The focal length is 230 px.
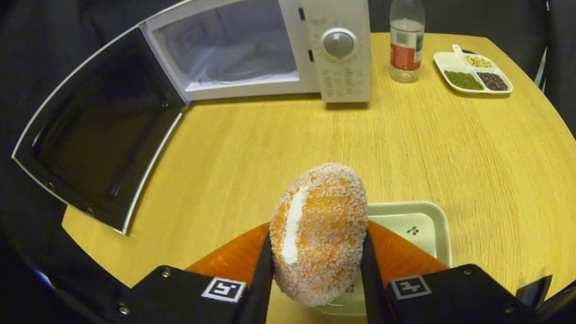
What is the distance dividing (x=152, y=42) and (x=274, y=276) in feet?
1.530

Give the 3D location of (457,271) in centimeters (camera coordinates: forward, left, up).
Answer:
(6.3, -6.5, -5.5)

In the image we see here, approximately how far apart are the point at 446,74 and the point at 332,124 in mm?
265

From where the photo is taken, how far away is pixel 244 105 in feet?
1.437

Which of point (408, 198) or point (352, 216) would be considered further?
point (408, 198)

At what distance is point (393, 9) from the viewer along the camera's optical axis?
25.7 cm

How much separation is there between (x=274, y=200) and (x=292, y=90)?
22.2 centimetres

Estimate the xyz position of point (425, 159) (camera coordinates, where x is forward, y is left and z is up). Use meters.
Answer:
(0.272, -0.186, -0.002)

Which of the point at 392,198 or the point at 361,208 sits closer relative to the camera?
the point at 361,208

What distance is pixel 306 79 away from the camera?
0.358 metres

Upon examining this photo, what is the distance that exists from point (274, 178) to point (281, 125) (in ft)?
0.374

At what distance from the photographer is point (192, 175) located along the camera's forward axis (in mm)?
362

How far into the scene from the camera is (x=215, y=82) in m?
0.429

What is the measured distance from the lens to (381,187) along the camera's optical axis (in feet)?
0.884

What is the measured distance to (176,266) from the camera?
270 mm

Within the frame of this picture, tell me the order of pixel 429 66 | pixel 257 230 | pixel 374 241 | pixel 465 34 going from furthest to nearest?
pixel 465 34, pixel 429 66, pixel 257 230, pixel 374 241

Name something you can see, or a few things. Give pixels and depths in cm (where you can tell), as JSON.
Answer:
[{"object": "pale tray", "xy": [421, 225], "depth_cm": 23.2}, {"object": "microwave oven", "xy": [285, 40]}, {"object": "bottle", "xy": [407, 30], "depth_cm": 26.7}, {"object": "tabletop", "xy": [462, 154], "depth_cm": 25.5}, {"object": "food", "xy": [320, 232], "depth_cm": 11.5}, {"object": "divided dish", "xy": [474, 72], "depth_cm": 31.3}]

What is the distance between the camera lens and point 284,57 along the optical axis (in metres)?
0.425
